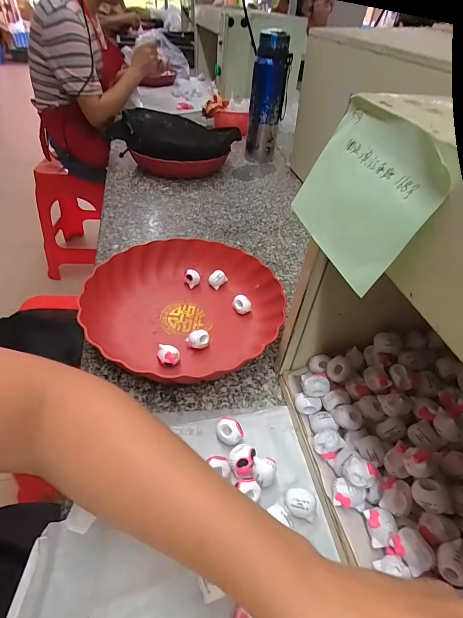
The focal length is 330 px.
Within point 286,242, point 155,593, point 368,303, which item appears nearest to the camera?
point 155,593

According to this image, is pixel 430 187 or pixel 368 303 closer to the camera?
pixel 430 187

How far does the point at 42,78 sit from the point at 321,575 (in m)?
1.463

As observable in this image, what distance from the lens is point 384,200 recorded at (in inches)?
6.61

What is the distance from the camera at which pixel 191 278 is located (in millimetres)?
481

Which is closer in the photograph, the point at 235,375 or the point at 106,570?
the point at 106,570

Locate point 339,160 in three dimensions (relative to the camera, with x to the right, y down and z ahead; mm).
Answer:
(66, -90, 202)

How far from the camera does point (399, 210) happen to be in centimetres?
16.0

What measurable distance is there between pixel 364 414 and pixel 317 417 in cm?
4.3

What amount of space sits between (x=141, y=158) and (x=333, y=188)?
67.5cm

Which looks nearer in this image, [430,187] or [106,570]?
[430,187]

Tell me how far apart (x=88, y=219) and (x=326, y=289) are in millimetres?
2051

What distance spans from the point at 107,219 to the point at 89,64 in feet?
2.506

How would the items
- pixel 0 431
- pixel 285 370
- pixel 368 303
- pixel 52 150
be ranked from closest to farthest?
pixel 0 431
pixel 368 303
pixel 285 370
pixel 52 150

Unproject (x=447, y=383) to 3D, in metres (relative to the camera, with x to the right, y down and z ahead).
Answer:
(0.200, 0.069, 0.307)

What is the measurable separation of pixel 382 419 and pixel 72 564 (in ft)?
0.904

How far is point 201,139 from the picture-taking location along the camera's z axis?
2.527 ft

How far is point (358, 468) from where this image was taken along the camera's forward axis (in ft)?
0.859

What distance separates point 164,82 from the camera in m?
1.488

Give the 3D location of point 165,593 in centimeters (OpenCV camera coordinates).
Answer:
(-4.7, 19.9, 23.2)

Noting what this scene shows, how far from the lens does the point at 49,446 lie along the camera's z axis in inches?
8.25

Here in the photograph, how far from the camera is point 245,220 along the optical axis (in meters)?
0.665

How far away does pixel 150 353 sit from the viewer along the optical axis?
0.392 metres
